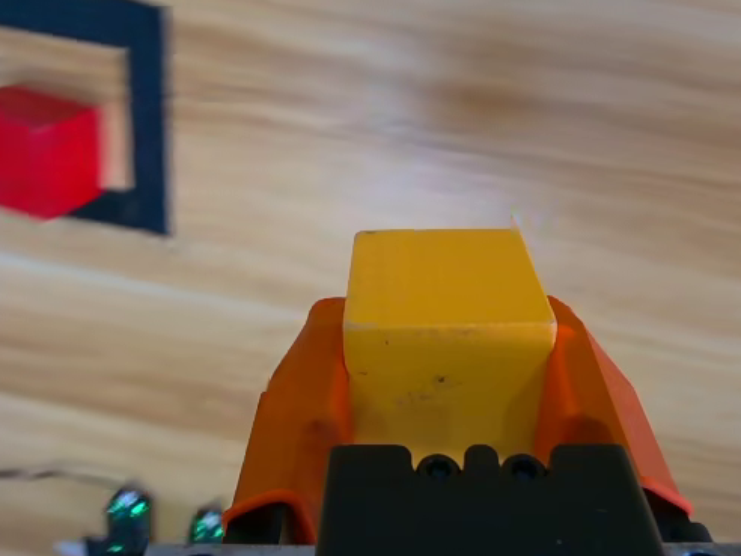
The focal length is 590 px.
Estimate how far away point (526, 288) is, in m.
0.127
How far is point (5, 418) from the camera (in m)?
0.344
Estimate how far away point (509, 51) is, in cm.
22.9
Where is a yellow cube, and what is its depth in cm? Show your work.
Pixel: (449, 320)
Edges: (345, 345), (553, 345)
Span in the image = 553 - 345 = 208 px
Real span ≈ 4.2 cm
Distance from the camera = focal length × real span / span in the image = 590 × 4.2 / 208 = 11.9 cm
